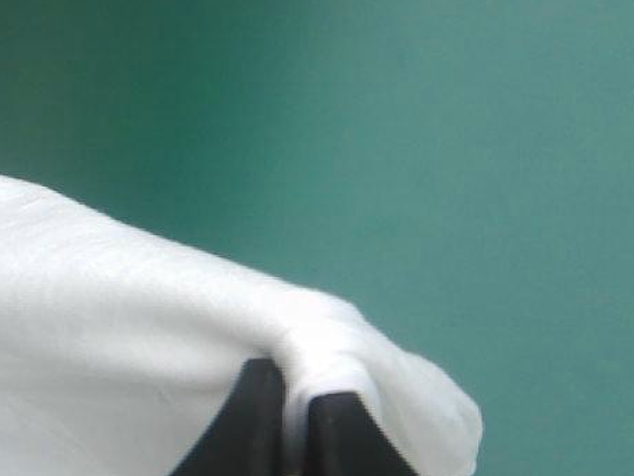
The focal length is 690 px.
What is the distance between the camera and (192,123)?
1.198ft

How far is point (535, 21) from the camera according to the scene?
1.223 ft

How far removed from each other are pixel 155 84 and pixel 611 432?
0.281 m

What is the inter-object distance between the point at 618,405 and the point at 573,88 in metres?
0.158

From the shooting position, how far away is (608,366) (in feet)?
1.048

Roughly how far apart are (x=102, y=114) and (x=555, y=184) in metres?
0.239

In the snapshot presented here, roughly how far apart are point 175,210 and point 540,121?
0.631 feet

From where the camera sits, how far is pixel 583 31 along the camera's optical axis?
1.213 ft

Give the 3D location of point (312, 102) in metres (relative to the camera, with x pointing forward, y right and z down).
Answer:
(0.365, -0.003, -0.072)

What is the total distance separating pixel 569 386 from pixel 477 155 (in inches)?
4.67

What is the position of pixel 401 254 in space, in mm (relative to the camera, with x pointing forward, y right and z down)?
(340, 41, 8)

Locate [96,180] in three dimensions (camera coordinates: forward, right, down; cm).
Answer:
(36.0, -11.7, -3.1)

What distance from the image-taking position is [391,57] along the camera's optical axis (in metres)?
0.370

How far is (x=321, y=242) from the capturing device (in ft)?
1.131

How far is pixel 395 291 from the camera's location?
0.335 metres

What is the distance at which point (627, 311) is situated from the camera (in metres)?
0.327

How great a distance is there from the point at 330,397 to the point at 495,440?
232 mm

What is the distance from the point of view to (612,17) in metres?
0.371
